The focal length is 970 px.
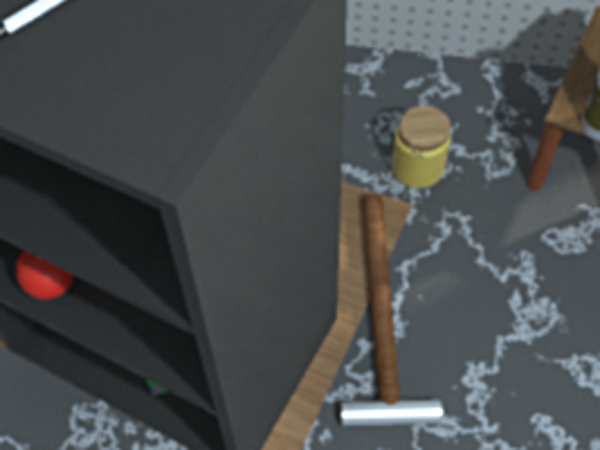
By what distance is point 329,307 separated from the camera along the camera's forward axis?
44.79 inches

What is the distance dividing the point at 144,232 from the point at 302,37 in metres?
0.227

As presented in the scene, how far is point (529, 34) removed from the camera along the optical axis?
146.8 centimetres

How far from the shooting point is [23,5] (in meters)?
0.687

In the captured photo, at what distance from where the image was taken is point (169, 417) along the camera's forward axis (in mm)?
1131

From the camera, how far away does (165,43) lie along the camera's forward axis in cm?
66.4

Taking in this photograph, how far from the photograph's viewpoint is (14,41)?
0.670 meters

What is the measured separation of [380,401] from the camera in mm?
1132

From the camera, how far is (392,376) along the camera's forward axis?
1142mm

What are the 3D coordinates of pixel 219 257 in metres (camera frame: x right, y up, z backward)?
(-0.059, -0.024, -0.710)

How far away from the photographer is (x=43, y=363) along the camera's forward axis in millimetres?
1169

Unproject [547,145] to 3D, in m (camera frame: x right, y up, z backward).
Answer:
(0.288, 0.092, -1.213)

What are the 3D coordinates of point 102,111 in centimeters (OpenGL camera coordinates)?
(-13.0, 7.5, -63.6)

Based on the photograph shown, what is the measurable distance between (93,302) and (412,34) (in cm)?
73.1
